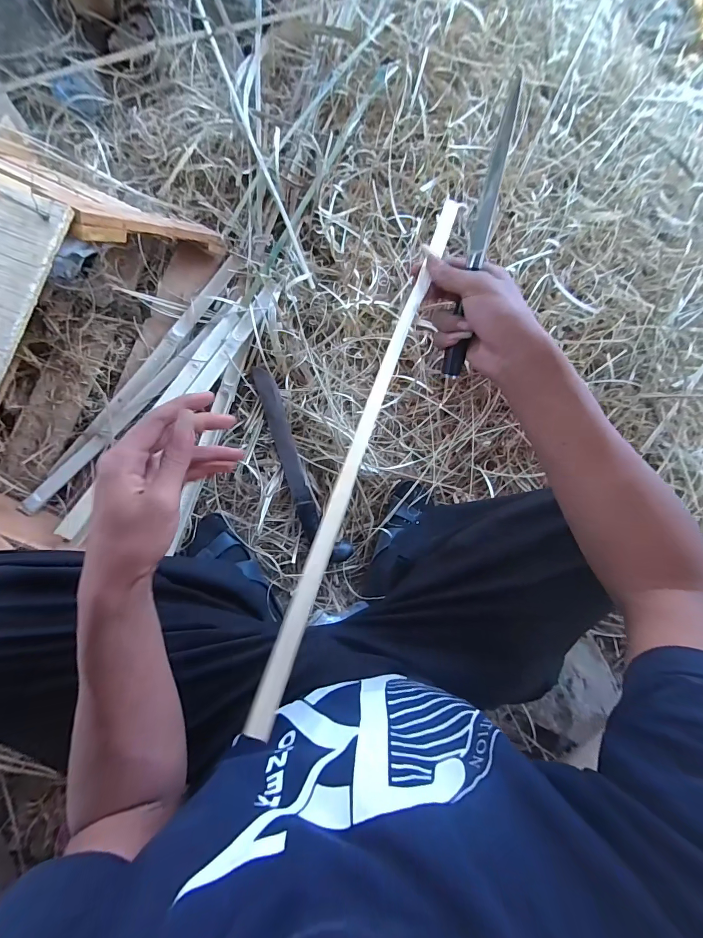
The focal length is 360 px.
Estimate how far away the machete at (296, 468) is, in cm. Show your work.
Edges: (251, 370), (342, 562)
Real size parallel to the image plane ≈ 39.2 cm
Size in pixels = sqrt((342 - 251)^2 + (562 - 370)^2) = 212 px
Distance = focal length * real size / size in pixels = 360 * 39.2 / 212 = 66.6 cm
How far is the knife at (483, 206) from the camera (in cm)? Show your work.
Edges: (517, 68), (453, 376)
Real size parallel to the image plane ≈ 28.0 cm
Size in pixels = sqrt((517 - 453)^2 + (376 - 68)^2) = 315 px
Distance = focal length * real size / size in pixels = 360 * 28.0 / 315 = 32.0 cm
